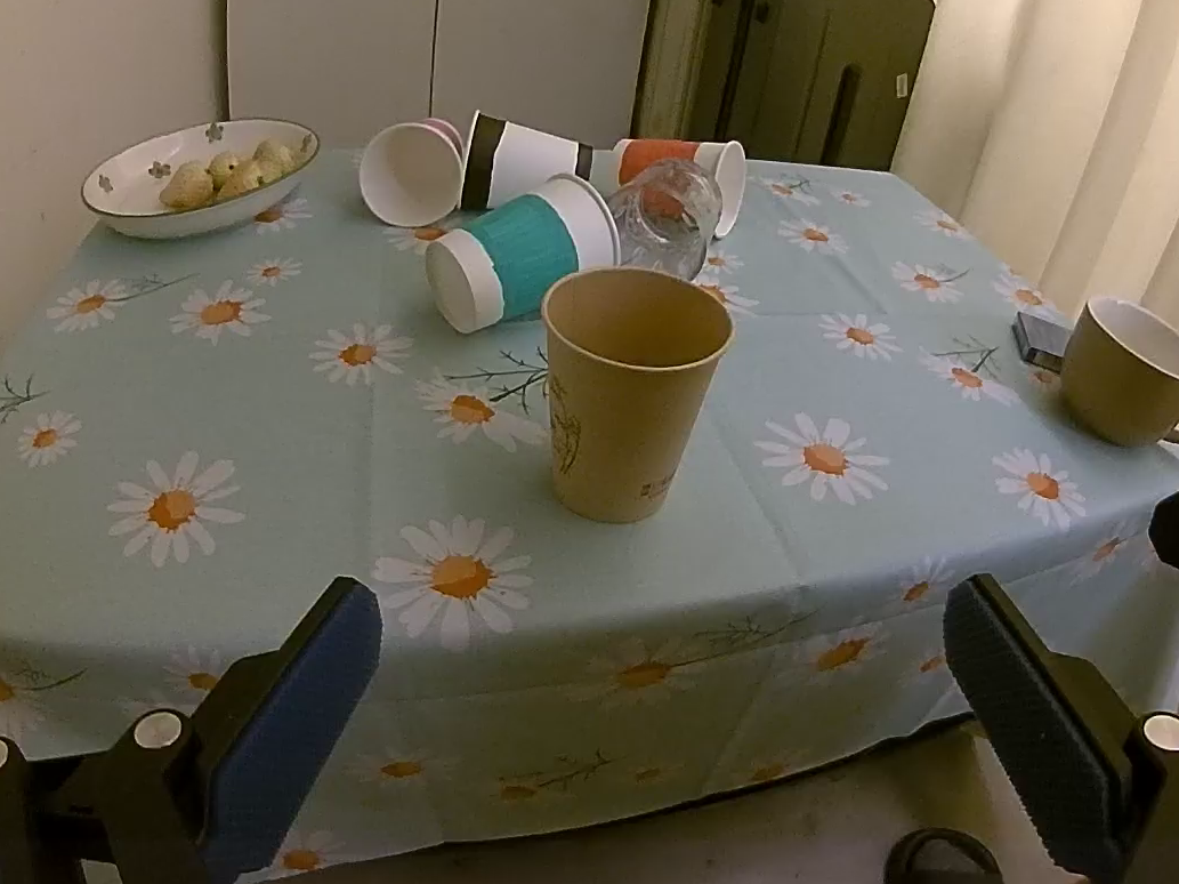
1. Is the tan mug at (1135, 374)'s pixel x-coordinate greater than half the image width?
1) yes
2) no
1
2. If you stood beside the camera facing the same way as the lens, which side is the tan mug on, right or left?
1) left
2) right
2
